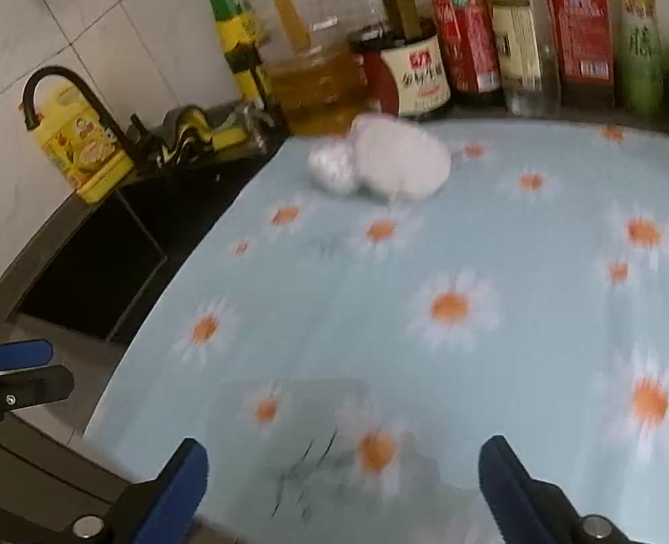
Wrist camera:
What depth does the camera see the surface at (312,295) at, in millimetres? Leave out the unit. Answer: 295
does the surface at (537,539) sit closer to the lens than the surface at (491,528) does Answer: Yep.
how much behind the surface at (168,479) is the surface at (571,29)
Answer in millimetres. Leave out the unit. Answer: 232
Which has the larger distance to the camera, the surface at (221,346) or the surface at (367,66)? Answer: surface at (367,66)
